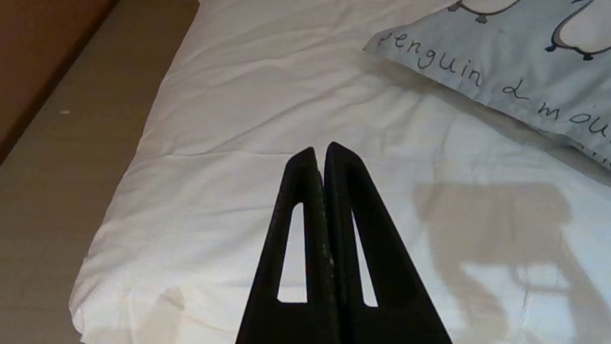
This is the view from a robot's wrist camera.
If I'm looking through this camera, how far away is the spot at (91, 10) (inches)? Approx. 73 inches
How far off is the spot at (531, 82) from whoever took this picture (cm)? Approx. 49 centimetres
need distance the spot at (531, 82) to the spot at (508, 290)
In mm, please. Approx. 220 millimetres
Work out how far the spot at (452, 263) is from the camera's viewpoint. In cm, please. Approx. 43 centimetres
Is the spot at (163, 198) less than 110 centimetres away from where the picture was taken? Yes
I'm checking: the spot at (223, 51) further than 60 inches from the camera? No
